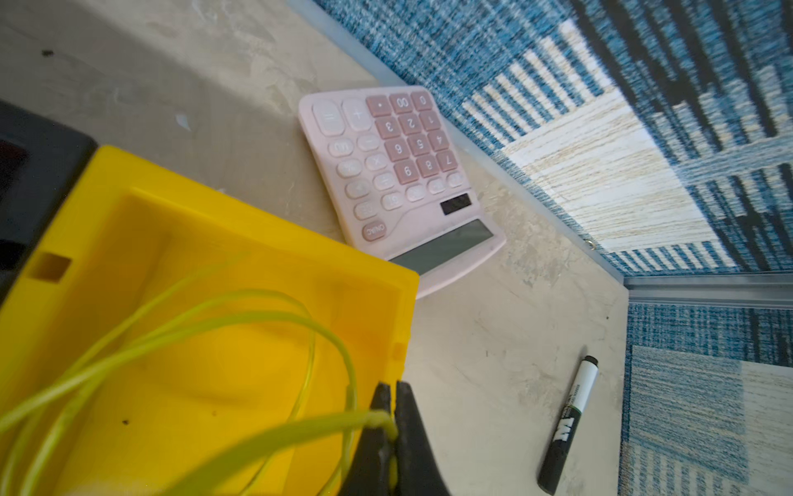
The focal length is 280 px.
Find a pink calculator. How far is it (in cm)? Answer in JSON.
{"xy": [411, 215], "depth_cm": 20.0}
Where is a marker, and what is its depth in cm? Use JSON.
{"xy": [549, 476], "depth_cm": 27.3}
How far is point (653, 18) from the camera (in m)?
0.180
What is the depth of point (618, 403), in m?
0.373
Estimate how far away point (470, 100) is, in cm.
27.2
